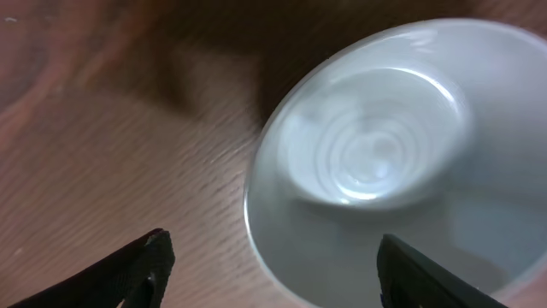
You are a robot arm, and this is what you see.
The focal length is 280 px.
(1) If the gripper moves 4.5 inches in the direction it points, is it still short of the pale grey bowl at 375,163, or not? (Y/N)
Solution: N
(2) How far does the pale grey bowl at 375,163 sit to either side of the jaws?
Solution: right 5.2 centimeters
